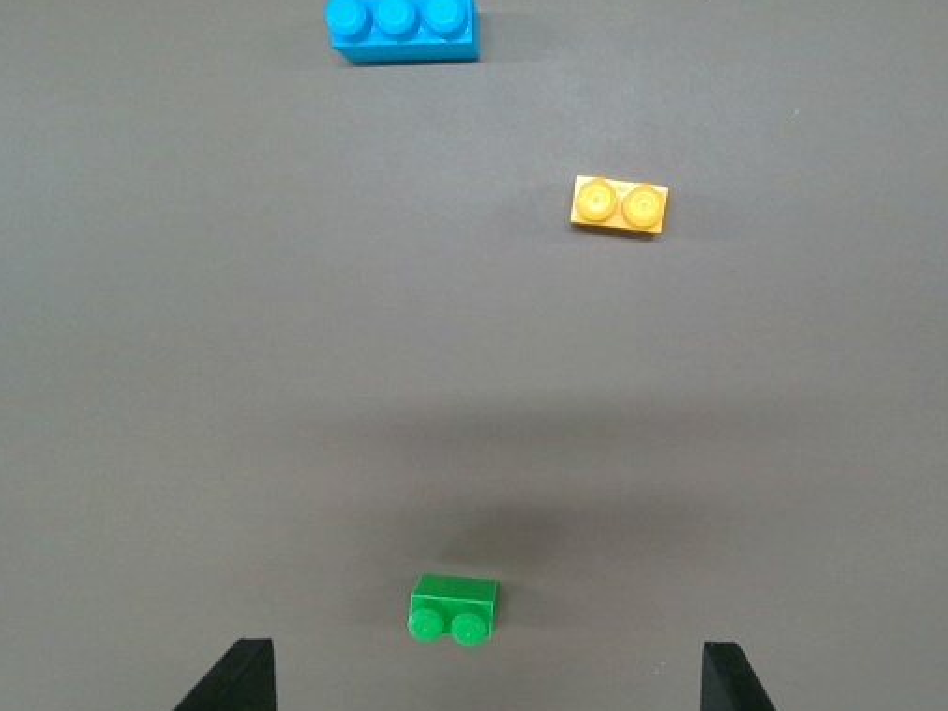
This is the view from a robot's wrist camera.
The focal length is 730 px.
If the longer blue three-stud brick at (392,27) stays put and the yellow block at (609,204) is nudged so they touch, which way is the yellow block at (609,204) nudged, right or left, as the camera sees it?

left

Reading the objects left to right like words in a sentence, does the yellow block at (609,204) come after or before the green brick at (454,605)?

after

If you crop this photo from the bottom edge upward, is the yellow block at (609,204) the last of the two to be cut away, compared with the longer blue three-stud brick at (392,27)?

no

